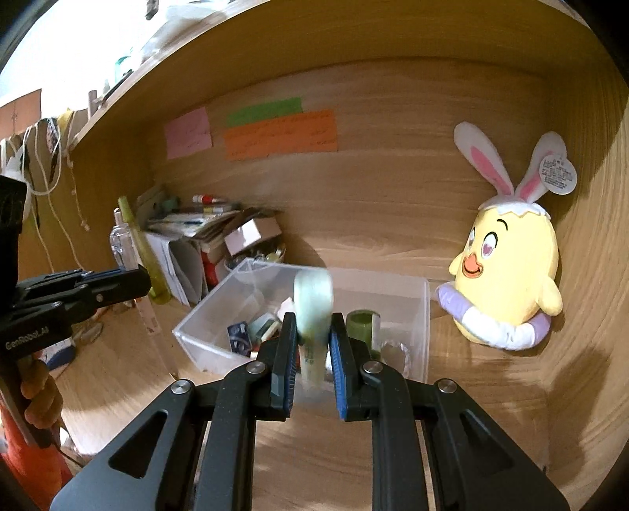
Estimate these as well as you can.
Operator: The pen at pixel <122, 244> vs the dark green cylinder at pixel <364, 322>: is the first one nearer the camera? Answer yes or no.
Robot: Yes
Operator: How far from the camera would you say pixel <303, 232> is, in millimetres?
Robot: Around 427 millimetres.
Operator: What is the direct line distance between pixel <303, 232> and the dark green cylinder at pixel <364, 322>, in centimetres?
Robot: I'd say 21.8 centimetres.
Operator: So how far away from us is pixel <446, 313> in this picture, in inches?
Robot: That's 12.2 inches.
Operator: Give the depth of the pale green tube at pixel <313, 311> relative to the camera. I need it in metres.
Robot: Looks like 0.100 metres.
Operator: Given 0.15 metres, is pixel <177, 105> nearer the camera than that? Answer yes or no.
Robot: No
